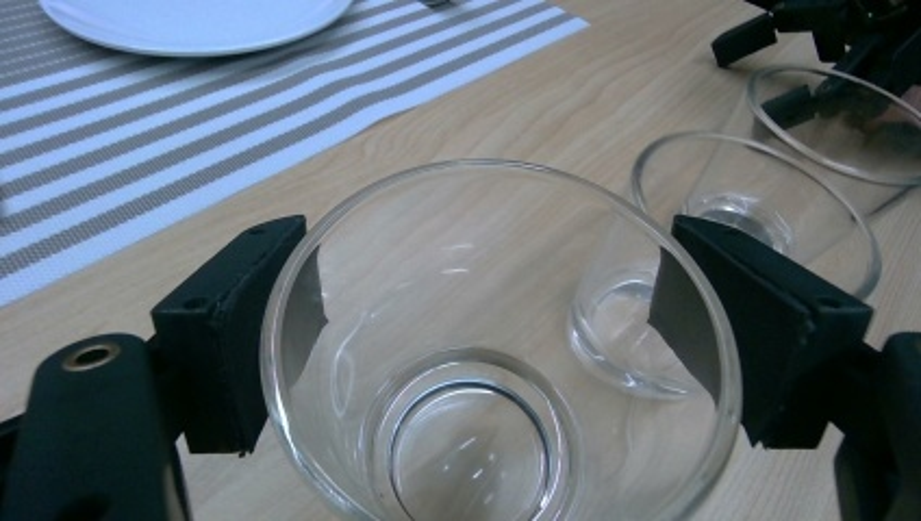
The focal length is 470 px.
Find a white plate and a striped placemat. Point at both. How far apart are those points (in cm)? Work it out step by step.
White plate: pixel (161, 27), depth ≈ 31.0 cm
Striped placemat: pixel (142, 135), depth ≈ 25.2 cm
Difference across the image ≈ 9.2 cm
Depth difference = 31.0 - 25.2 = 5.8 cm
Straight-line distance = sqrt(difference across the image^2 + depth difference^2) = sqrt(9.2^2 + 5.8^2) = 10.9 cm
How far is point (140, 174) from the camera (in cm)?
23.5
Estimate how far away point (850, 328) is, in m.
0.069
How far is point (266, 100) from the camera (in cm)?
28.2
